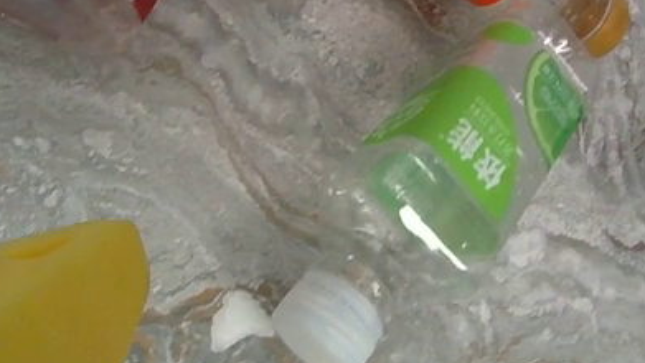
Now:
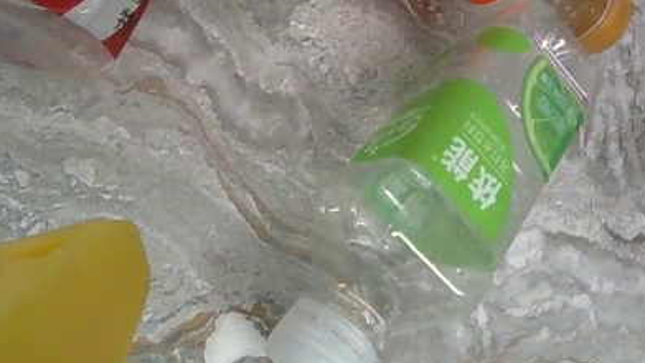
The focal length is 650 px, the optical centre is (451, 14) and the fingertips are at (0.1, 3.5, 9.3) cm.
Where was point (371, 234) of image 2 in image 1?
[376, 222]
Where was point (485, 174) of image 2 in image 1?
[490, 155]
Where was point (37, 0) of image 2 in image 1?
out of view
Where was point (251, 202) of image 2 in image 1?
[260, 183]
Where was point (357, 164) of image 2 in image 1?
[364, 148]
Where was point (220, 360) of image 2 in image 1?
[226, 337]
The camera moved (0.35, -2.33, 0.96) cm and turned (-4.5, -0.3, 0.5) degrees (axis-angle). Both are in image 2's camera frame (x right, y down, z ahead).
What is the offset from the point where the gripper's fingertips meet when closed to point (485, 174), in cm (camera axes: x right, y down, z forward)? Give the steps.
Match in image 1: (490, 155)
Lens distortion: small
With the camera's turn undone = (490, 155) rotated by (4.5, 0.3, -0.5) degrees = (494, 102)
Shift in y = 102 - 174 = -72 px
Pixels from centre = 102 - 14 = 88 px
Depth = (focal length · move down - pixels from centre · move ahead) / shift = (650 · (-2.33) - 88 · 0.96) / (-72) = (-1514.5 - 84.48) / (-72) = -1598.98 / (-72) = 22.2 cm
Right of the camera = (x - centre x) · depth / focal length = (485 - 451) · 22.2 / 650 = 1.2 cm
Down from the camera = (y - centre y) · depth / focal length = (174 - 14) · 22.2 / 650 = 5.5 cm
From the fingertips = (right, down, depth) - fingertips = (1.2, 5.5, 22.2) - (0.1, 3.5, 9.3) = (1.1, 2.0, 12.9) cm
Is that point where the fingertips would close? no
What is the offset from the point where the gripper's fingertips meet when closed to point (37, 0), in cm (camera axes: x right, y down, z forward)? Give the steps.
Match in image 1: out of view, so can't triangulate
Estimated depth ≈ 15.2 cm
Right of the camera = (x - centre x) · depth / focal length = (37 - 451) · 15.2 / 650 = -9.7 cm
Down from the camera = (y - centre y) · depth / focal length = (0 - 14) · 15.2 / 650 = -0.3 cm
From the fingertips = (right, down, depth) - fingertips = (-9.7, -0.3, 15.2) - (0.1, 3.5, 9.3) = (-9.8, -3.8, 5.9) cm
Is that point where the fingertips would close? no
